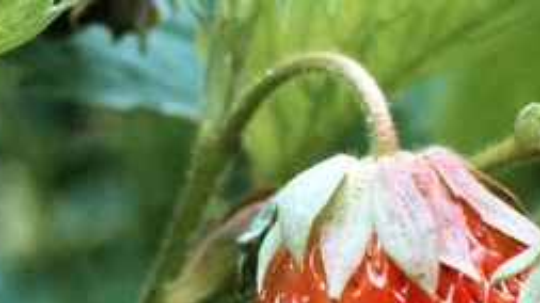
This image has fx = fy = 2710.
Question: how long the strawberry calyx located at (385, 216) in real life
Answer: 2.4 cm

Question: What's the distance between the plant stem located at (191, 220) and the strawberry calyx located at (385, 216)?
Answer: 3.7 cm

